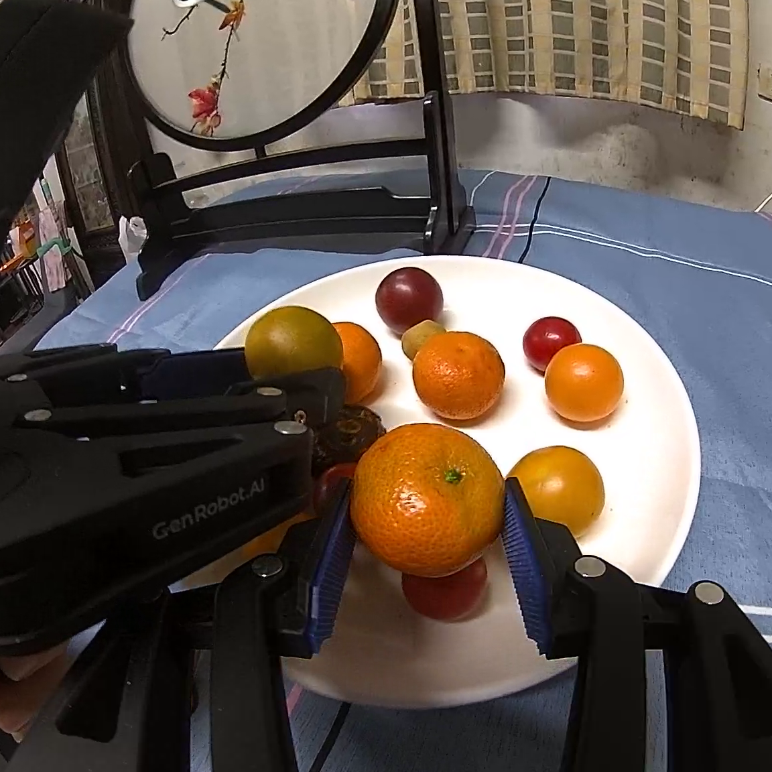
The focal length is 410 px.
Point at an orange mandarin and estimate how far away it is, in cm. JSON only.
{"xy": [428, 501], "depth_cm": 9.7}
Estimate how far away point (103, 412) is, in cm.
6.3
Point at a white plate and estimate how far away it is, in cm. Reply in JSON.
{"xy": [656, 464], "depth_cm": 15.8}
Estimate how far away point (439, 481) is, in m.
0.099
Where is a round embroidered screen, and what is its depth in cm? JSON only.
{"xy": [294, 196], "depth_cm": 34.1}
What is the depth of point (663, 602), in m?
0.067
